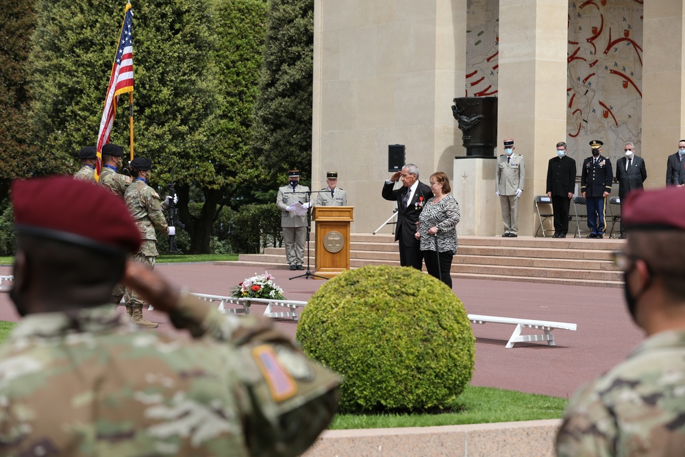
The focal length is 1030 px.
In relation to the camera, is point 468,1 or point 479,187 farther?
point 468,1

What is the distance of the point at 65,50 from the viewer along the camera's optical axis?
33406 millimetres

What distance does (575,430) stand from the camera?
2.06 metres

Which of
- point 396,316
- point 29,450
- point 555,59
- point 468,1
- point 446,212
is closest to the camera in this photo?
point 29,450

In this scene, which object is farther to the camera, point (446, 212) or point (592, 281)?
point (592, 281)

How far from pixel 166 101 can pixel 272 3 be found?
713 centimetres

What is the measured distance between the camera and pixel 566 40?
25.1 m

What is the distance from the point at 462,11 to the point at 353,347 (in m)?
23.2

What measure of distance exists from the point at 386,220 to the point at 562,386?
20.7m

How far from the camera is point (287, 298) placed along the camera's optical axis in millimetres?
15484

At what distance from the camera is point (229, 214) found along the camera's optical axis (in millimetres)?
46844

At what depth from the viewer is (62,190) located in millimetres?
2014

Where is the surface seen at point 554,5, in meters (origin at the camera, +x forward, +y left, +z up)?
(25.12, -5.18, 5.44)

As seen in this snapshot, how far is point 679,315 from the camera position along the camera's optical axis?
2.11 m

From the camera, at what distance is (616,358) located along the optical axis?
383 inches

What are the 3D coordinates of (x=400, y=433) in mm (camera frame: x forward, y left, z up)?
(5633, -317, -1123)

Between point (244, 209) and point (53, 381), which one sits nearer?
point (53, 381)

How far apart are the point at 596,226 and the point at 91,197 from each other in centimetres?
2222

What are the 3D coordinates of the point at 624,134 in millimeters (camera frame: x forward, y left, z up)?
(30250, -8299, 2763)

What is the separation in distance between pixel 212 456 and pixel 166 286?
39 cm

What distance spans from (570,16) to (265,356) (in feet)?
99.0

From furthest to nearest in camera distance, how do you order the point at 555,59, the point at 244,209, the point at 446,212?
the point at 244,209 → the point at 555,59 → the point at 446,212

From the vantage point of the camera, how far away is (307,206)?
21.8 metres
